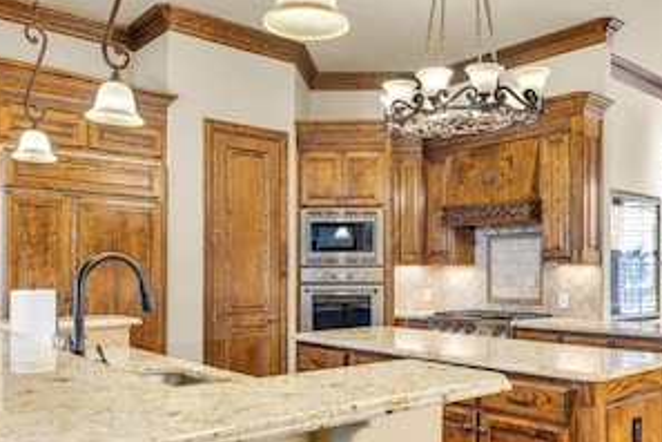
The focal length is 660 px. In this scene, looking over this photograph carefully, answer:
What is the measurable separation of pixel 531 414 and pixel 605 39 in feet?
11.5

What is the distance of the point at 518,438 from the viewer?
2.53 metres

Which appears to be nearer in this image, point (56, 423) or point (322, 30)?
point (56, 423)

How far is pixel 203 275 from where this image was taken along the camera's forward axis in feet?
16.5

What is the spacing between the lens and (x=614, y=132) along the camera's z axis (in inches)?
210

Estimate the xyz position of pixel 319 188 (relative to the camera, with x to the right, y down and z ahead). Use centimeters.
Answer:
(-7, -26, 571)

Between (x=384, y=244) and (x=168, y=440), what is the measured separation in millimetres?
4778

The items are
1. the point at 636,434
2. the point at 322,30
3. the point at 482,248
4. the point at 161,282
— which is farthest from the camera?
the point at 482,248

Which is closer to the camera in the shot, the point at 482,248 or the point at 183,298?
the point at 183,298

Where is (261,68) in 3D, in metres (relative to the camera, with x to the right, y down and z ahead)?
(-0.53, -1.21, 5.55)

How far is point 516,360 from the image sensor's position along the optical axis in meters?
2.62

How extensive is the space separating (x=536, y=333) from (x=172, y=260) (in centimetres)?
262

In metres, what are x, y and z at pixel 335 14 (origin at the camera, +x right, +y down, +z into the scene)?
(0.02, -0.62, 2.10)

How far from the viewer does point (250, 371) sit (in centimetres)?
525

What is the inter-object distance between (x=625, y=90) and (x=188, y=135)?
3.67m

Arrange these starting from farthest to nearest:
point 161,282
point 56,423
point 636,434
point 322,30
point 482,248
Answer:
1. point 482,248
2. point 161,282
3. point 636,434
4. point 322,30
5. point 56,423

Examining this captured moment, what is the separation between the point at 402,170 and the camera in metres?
5.94

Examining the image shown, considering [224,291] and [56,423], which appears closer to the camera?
[56,423]

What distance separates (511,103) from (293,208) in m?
2.46

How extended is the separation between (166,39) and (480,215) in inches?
111

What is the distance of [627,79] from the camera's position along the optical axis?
224 inches

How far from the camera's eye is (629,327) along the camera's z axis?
12.7 feet

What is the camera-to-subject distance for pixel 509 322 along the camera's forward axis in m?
4.86
